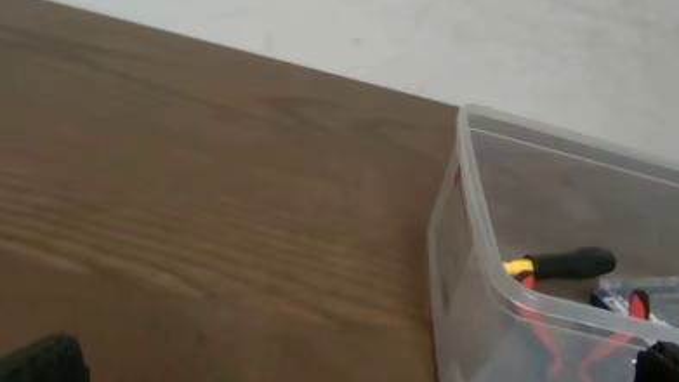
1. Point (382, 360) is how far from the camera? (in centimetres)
about 31.4 cm
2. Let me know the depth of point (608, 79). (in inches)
about 23.0 in
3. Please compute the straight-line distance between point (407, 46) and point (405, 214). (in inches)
about 8.9 in
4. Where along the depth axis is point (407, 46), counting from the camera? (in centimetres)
about 58.1 cm
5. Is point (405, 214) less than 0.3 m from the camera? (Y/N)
N
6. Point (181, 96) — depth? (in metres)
about 0.494 m
